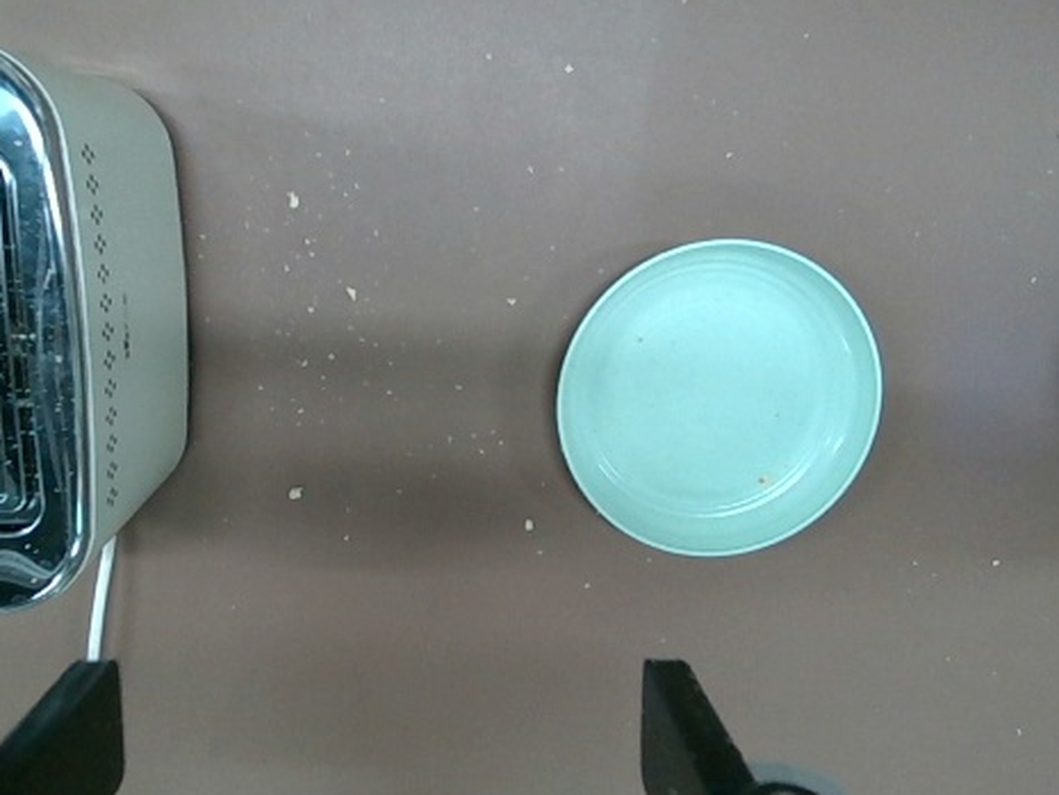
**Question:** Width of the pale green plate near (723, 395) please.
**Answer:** 20.0 cm

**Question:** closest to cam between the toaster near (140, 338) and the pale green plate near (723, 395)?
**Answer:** The toaster

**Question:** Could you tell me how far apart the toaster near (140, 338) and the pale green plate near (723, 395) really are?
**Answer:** 34.6 cm

